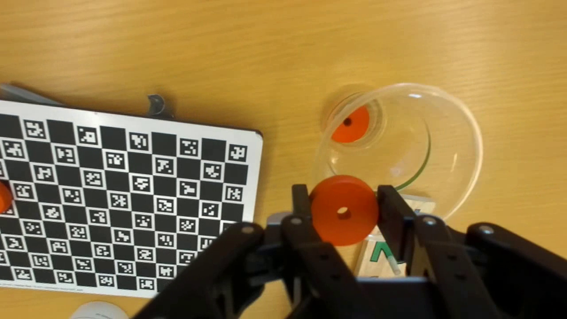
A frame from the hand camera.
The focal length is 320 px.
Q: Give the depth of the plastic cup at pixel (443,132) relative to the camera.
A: 291 millimetres
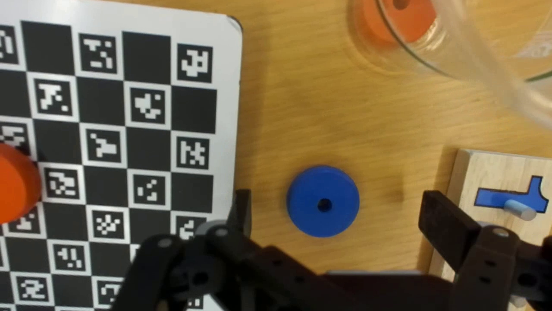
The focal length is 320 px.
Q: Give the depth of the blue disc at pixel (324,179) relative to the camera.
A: 160 millimetres
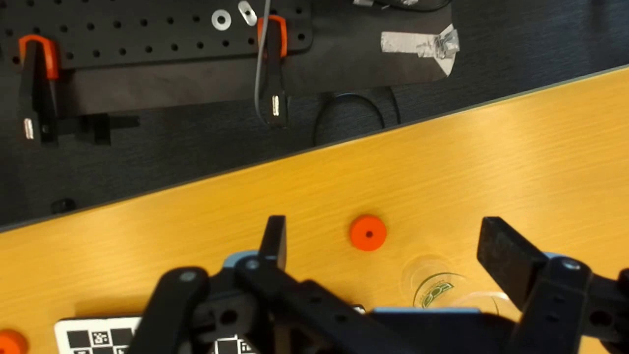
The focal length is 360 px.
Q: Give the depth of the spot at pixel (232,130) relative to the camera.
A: 1382 millimetres
